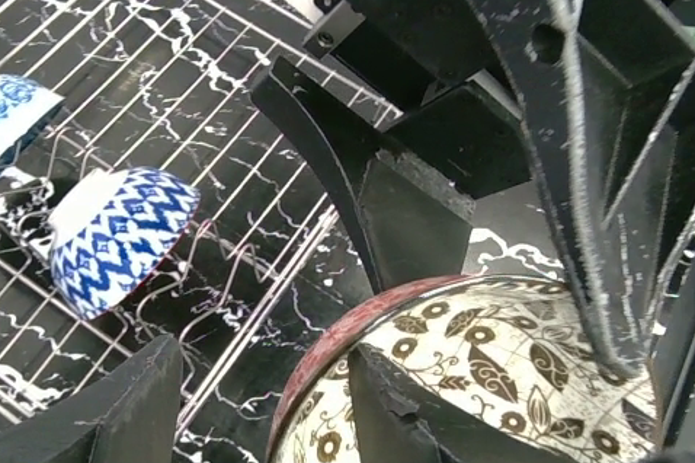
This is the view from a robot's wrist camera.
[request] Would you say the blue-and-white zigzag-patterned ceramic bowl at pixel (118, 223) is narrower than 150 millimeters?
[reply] Yes
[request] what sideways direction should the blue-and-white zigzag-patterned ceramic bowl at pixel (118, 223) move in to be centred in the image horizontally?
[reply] Right
